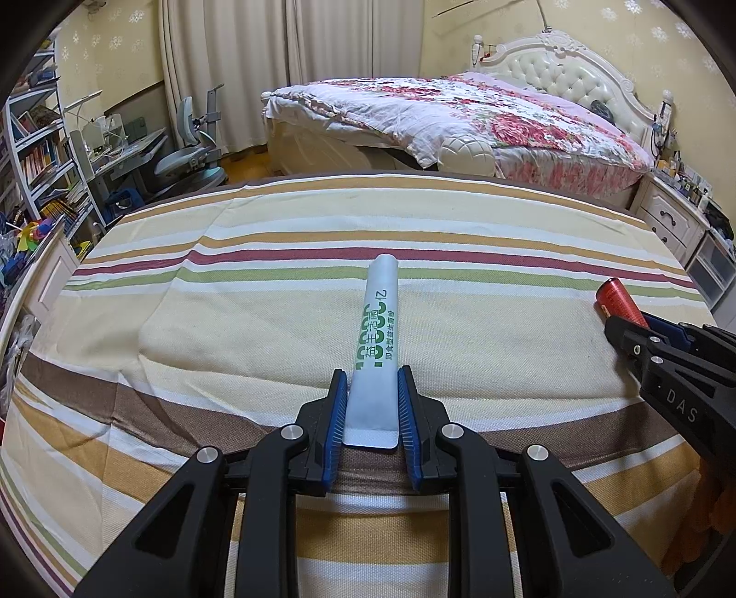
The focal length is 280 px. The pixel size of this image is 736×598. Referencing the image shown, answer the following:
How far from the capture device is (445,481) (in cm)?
6.2

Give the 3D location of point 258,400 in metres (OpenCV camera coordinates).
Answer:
(-0.053, 0.043, 0.119)

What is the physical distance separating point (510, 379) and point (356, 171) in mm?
252

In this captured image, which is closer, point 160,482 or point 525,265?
point 160,482

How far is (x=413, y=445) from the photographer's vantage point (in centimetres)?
7.4

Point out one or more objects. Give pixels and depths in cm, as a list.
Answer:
- floral quilt (460, 115): 44.8 cm
- striped cloth (258, 322): 14.9 cm

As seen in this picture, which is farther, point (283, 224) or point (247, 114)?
point (247, 114)

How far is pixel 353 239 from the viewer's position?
19.5 cm

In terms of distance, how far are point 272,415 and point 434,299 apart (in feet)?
0.35

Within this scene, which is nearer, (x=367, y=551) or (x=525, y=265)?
(x=367, y=551)

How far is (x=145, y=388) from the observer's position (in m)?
0.12

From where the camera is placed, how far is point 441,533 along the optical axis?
81mm

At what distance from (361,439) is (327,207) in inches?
7.45

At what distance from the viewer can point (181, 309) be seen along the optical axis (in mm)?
154

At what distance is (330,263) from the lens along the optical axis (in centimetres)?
18.0

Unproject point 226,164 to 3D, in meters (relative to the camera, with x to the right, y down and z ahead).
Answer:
(-1.336, -1.328, 2.100)

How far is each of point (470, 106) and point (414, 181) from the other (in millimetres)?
573

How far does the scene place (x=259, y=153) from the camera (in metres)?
2.21
